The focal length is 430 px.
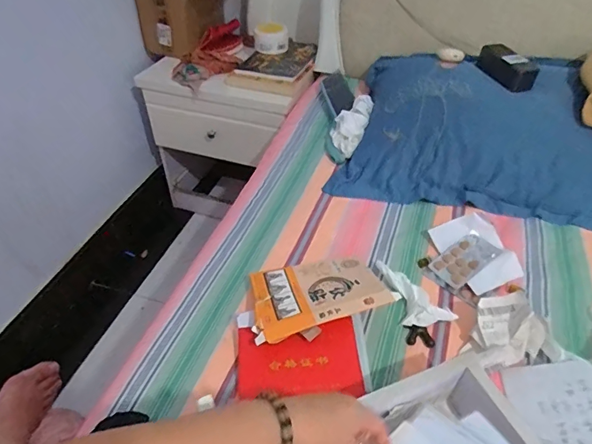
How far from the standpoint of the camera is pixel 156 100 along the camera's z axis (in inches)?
45.47

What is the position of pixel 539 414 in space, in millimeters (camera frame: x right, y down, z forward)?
(298, 235, 523)

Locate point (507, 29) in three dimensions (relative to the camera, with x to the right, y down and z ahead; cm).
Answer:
(47.6, -43.4, 96.2)

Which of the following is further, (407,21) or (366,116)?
(407,21)

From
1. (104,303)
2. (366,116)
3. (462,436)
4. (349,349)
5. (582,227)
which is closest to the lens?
(462,436)

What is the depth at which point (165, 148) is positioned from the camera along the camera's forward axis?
1271 millimetres

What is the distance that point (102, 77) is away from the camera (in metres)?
1.358

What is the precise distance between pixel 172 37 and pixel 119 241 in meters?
0.662

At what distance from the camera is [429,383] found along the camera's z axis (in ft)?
1.579

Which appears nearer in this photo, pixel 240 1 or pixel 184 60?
pixel 184 60

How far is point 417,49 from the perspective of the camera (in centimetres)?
105.7

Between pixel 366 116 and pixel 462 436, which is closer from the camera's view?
pixel 462 436

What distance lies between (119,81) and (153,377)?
3.788 feet

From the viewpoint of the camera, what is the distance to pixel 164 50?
4.031 ft

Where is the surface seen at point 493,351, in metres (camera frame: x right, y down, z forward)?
(0.253, 0.166, 0.547)

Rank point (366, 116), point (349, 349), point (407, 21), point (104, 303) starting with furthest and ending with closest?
point (104, 303)
point (407, 21)
point (366, 116)
point (349, 349)

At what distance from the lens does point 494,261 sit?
2.254 feet

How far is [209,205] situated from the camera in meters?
1.485

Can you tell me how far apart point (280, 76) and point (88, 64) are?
60.3cm

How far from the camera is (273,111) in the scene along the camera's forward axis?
114.4 cm

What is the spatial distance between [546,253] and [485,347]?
0.864 feet

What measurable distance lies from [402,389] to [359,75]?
85.9cm

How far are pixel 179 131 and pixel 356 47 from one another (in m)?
0.532
